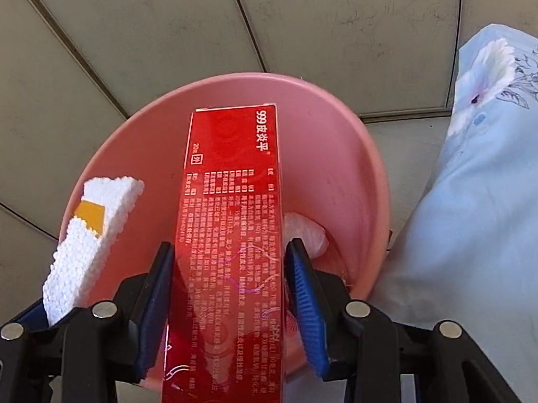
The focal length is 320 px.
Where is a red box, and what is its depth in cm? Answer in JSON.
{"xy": [222, 381], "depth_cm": 8.8}
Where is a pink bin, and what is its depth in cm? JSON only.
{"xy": [332, 166], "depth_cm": 22.8}
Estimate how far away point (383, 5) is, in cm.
46.0
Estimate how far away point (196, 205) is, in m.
0.125
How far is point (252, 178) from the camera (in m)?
0.128
